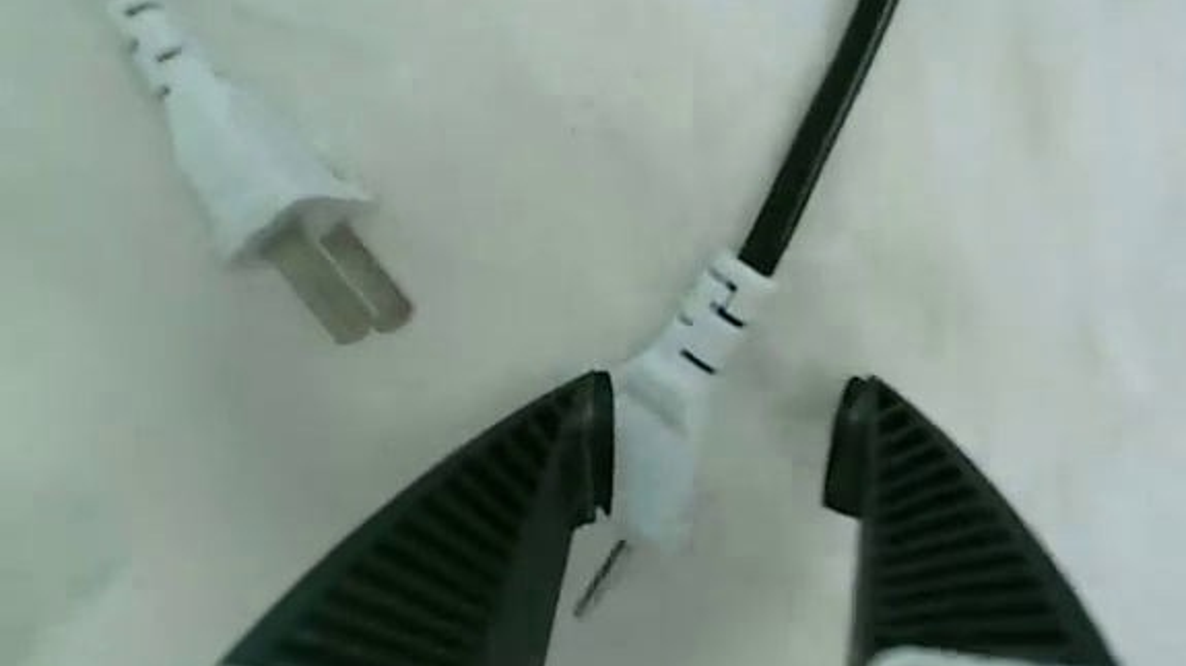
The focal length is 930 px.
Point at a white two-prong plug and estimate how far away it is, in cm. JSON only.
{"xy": [277, 209], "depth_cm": 12.2}
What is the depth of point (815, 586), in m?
0.131
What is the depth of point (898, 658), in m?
0.080
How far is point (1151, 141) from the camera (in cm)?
10.8
